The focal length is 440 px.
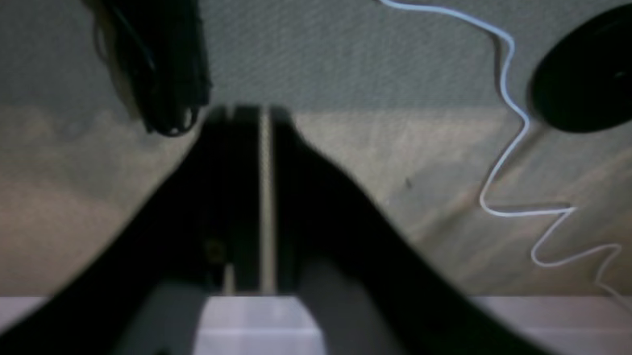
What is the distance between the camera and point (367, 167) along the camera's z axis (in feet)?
2.801

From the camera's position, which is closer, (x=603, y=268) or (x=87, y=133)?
(x=87, y=133)

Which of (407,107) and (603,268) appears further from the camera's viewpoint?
(603,268)

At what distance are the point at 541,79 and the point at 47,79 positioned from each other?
30.56 inches

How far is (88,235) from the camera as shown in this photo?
891mm

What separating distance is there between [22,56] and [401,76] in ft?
1.886

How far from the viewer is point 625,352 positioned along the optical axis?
1.266 meters

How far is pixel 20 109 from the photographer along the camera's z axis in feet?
2.155

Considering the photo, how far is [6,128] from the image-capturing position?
0.677 m

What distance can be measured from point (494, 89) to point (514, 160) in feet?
0.629

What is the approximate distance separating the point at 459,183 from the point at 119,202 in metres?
0.675

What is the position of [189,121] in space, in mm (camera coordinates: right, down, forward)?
(-199, -89, 676)

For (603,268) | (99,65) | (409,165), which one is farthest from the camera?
(603,268)

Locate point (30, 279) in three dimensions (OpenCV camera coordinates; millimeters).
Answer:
(-673, 242, 966)

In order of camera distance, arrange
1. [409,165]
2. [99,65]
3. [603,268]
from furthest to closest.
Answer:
1. [603,268]
2. [409,165]
3. [99,65]

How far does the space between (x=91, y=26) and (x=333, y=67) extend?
1.172 ft

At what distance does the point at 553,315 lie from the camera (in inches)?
50.73

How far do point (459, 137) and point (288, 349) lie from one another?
664 mm

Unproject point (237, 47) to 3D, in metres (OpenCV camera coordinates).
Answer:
(-0.117, -0.192, 0.642)

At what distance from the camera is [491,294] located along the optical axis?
1.242 metres

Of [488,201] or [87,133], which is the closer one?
[87,133]

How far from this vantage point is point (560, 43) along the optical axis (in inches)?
28.09

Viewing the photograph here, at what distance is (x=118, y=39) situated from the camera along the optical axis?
54.4 cm
